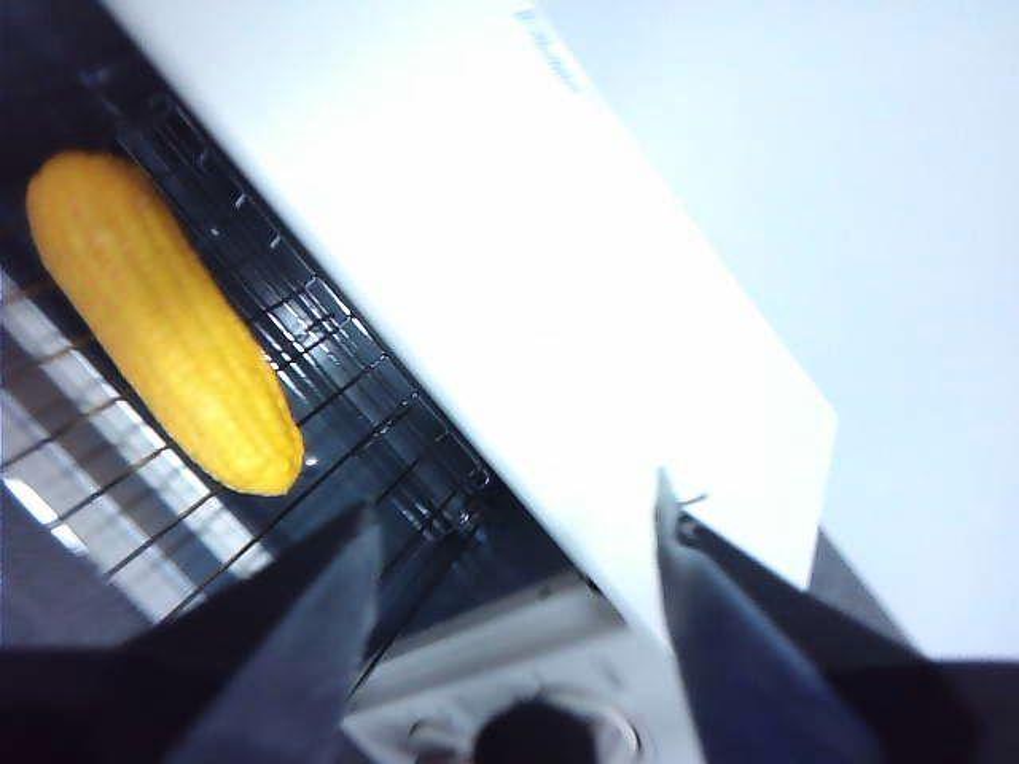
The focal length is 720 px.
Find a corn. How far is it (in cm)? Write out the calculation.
Pixel: (161, 319)
Endpoints: (53, 156), (278, 494)
Size in pixels = √((278 - 53)² + (494 - 156)²) = 406 px
True size ≈ 13.3 cm
Depth = focal length · true size / size in pixels = 720 · 13.3 / 406 = 23.6 cm
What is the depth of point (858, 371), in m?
0.566
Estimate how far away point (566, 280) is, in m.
0.242
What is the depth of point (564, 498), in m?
0.196
